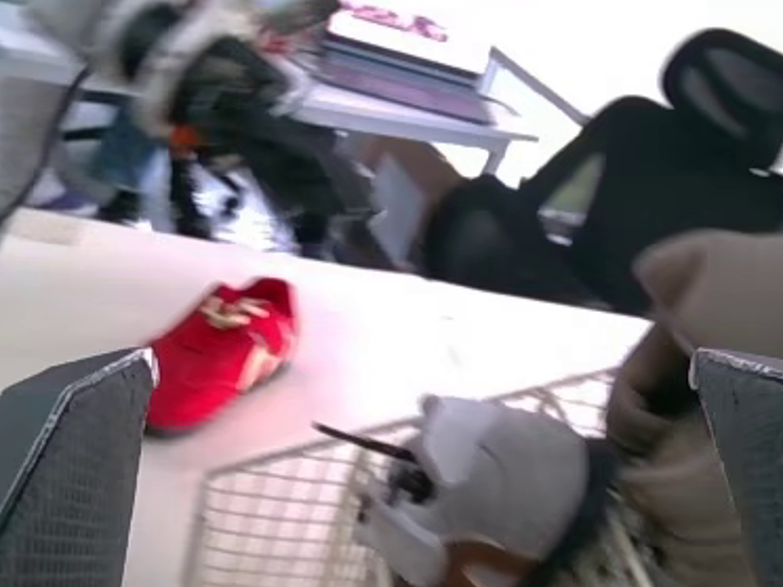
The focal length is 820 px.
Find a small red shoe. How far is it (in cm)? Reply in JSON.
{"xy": [236, 339], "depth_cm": 55.4}
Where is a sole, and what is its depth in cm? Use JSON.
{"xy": [603, 459], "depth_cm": 28.3}
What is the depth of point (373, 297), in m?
0.745
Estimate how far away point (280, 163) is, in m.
0.395
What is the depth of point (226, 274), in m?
0.709
